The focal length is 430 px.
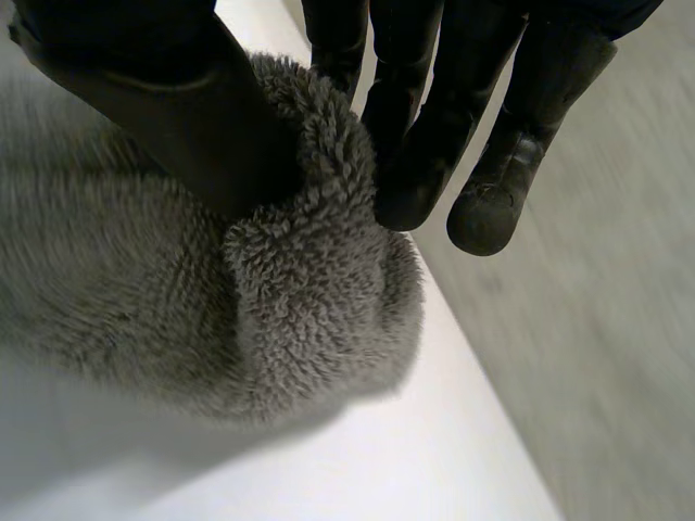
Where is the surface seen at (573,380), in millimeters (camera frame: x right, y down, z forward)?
(301, 162, 556)

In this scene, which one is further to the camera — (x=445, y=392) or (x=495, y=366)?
(x=495, y=366)

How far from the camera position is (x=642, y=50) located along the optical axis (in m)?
0.525

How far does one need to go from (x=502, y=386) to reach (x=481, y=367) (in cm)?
5.2

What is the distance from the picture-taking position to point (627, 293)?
52.9 centimetres

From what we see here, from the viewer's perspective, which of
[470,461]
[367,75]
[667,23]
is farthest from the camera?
[367,75]

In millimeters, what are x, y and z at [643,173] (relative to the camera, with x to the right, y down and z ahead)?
(369, -104, 522)

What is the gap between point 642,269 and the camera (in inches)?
20.53

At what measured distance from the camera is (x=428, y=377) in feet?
1.385

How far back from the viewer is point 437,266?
2.120 feet

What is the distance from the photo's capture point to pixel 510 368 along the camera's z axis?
59.4 cm

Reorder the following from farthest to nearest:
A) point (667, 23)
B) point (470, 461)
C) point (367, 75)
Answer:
point (367, 75) → point (667, 23) → point (470, 461)

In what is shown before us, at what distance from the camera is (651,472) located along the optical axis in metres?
0.514

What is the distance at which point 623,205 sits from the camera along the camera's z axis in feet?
1.745

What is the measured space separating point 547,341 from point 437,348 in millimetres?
193

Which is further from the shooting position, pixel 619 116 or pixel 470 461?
pixel 619 116

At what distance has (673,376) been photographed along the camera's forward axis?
505 mm

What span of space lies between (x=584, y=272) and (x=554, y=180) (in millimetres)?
128

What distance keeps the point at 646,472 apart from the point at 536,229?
0.325 m

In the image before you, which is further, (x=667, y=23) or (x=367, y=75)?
(x=367, y=75)

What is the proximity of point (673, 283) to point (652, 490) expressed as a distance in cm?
25.2

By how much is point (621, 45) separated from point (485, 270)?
0.334 m

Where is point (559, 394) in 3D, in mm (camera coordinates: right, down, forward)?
(287, 183, 564)
